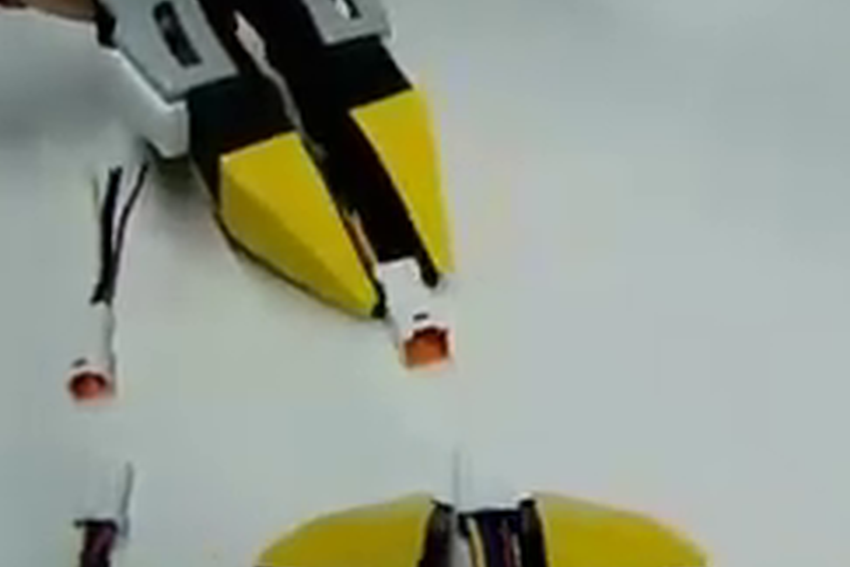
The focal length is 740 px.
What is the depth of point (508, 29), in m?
0.316
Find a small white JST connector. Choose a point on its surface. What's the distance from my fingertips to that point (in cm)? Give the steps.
Where the fingertips would meet: pixel (528, 479), depth ≈ 12.8 cm
Small white JST connector: pixel (421, 334), depth ≈ 16.7 cm
Ahead = object depth − fingertip depth = 16.7 − 12.8 = 3.9 cm
Right of the fingertips ≈ -2.2 cm
Down from the fingertips ≈ -1.9 cm
Distance = √(ahead² + right² + down²) = √(3.9² + (-2.2)² + (-1.9)²) = 4.9 cm
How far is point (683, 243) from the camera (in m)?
0.192
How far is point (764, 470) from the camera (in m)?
0.132
